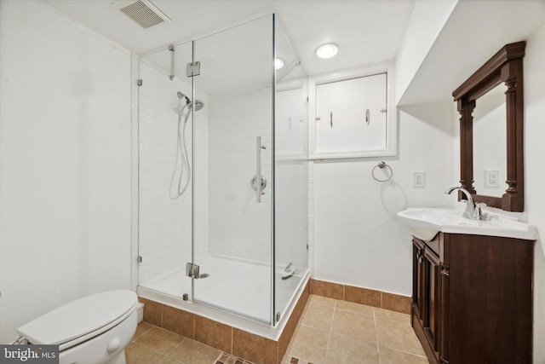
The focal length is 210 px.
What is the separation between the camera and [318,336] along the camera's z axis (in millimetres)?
1485

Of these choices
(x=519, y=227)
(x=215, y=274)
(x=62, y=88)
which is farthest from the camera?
(x=215, y=274)

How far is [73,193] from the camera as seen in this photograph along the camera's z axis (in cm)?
136

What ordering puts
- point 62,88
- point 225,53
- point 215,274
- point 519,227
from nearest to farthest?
point 519,227
point 62,88
point 225,53
point 215,274

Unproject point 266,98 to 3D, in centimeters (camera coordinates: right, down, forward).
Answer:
(-4, -63, 155)

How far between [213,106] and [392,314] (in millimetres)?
2482

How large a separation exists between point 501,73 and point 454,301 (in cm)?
122

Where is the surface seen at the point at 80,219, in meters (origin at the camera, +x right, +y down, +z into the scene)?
(-1.30, 0.25, 1.40)

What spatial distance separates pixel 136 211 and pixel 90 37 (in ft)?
4.30

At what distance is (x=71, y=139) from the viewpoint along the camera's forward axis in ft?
4.42

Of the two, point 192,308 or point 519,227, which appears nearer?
point 519,227

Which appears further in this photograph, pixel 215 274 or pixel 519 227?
pixel 215 274

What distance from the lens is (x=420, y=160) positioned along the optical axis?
67.6 inches

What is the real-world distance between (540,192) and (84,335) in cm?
218

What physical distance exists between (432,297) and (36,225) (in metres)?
2.35

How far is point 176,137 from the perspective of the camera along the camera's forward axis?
6.75ft

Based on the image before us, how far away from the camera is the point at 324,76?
2006 millimetres

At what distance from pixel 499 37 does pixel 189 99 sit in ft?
6.70

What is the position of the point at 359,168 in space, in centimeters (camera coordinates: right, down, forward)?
(80, -13, 189)

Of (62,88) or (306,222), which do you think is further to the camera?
(306,222)

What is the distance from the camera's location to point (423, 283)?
134 centimetres

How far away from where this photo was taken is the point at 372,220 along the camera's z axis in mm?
1852

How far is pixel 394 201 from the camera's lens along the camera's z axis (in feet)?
5.86
